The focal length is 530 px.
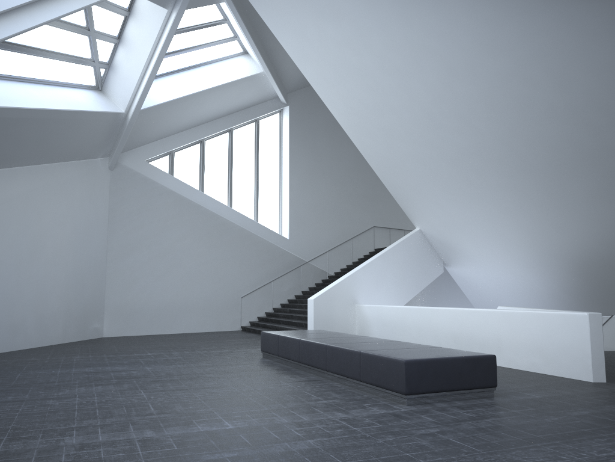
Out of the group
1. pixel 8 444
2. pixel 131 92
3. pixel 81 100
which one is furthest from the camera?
pixel 131 92

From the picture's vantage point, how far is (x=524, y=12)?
7.87 meters

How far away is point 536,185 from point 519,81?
3.02 metres

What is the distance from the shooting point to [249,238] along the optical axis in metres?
21.4

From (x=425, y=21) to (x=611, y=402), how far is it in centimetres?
682

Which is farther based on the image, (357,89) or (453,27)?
(357,89)

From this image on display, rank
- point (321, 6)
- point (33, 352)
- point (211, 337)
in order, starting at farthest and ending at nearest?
point (211, 337) → point (33, 352) → point (321, 6)

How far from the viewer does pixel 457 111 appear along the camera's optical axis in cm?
1123

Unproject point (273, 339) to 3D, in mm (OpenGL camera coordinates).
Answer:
(-712, -2274, -11171)

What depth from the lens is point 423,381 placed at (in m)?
6.80

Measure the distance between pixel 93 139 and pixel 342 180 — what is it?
1195 centimetres

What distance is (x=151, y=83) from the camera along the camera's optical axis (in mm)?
15624

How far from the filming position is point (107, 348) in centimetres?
1397

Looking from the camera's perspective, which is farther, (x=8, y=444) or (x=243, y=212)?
(x=243, y=212)

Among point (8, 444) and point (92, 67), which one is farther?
point (92, 67)

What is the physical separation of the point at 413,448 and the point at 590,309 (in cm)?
1165

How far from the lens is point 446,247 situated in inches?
732

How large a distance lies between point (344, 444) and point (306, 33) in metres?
10.7

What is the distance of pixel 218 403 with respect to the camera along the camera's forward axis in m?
6.83

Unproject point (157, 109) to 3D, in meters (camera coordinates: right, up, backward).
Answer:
(-4.96, 4.03, -17.64)

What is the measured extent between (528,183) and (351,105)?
5405mm

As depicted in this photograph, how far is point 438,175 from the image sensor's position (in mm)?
14370

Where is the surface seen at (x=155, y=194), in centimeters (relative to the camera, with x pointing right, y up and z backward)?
(-543, 130, -1901)
